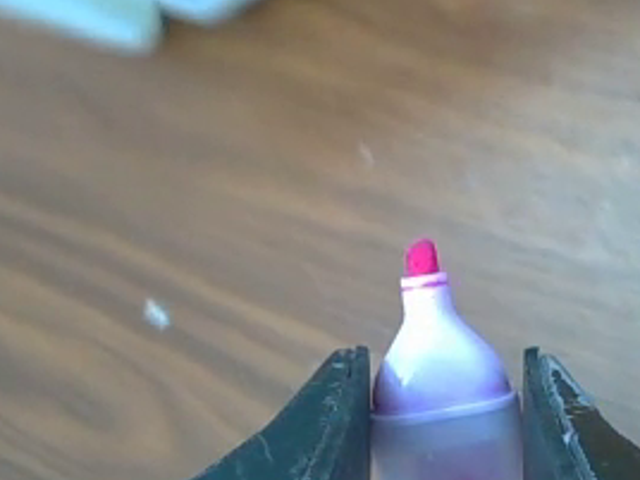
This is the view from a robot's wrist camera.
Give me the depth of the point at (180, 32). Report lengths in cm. Roughly 39.7 centimeters from the viewpoint.
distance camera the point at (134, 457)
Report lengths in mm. About 374 millimeters from the camera.
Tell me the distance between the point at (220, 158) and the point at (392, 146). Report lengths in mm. Close to 78 millimeters.
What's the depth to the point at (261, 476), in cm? I'd say 9.5 centimeters.
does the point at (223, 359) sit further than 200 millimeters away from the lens Yes.
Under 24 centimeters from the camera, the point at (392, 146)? No.
